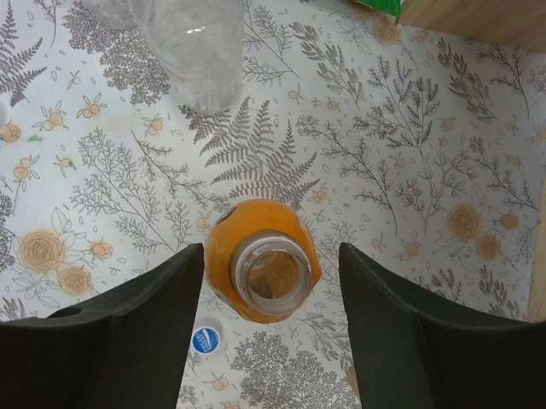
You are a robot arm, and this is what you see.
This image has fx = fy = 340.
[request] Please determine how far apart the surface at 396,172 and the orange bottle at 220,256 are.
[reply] Roughly 26.4 cm
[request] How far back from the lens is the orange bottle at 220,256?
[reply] Roughly 15.1 cm
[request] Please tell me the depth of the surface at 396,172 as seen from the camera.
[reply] Roughly 35.6 cm
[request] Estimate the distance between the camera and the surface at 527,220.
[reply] Roughly 37.3 cm
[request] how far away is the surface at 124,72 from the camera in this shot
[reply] Roughly 32.5 cm
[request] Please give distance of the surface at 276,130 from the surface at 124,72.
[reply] Roughly 15.9 cm
